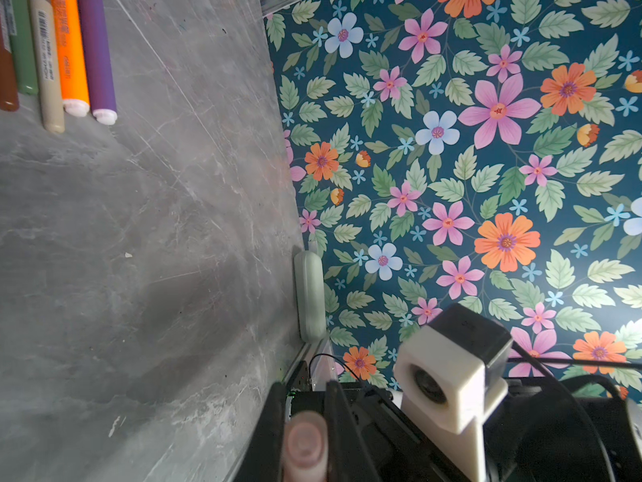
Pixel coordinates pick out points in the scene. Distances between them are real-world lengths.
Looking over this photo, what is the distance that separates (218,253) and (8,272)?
0.614 ft

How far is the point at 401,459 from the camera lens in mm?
154

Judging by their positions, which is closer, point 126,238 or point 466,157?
point 126,238

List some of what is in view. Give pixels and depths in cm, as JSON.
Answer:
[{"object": "pens", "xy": [48, 62], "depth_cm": 16.4}]

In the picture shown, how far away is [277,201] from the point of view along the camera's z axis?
20.58 inches

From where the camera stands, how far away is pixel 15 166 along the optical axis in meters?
0.148

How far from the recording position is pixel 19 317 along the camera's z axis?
140 mm

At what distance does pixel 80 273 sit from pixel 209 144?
0.695 feet

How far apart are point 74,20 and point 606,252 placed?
0.849m

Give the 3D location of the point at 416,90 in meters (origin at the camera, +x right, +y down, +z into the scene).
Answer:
(0.210, -0.311, 0.611)

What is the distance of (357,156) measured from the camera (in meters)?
0.660

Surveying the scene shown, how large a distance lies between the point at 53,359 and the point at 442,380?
0.707ft

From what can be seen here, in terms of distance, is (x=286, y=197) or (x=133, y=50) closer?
(x=133, y=50)

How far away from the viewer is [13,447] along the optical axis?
0.130m

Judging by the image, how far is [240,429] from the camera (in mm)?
311

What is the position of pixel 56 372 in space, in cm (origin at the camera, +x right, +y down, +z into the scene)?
(-15.8, 7.3, 15.2)

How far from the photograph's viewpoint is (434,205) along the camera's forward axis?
0.633 metres

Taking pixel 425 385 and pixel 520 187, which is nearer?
pixel 425 385
